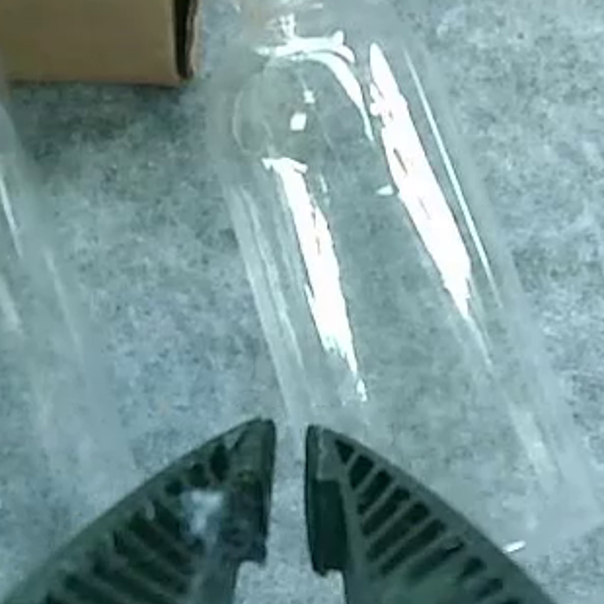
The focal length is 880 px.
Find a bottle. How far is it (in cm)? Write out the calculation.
Position in the image: (390, 301)
Opposite edges: (255, 301), (489, 211)
Size in the image = sqrt((489 - 255)^2 + (301 - 211)^2) = 251 px
Actual size ≈ 5.0 cm
Depth = focal length * actual size / size in the image = 880 * 5.0 / 251 = 17.5 cm
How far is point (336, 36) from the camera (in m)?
0.18
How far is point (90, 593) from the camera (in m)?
0.09
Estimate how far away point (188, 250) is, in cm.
16.3
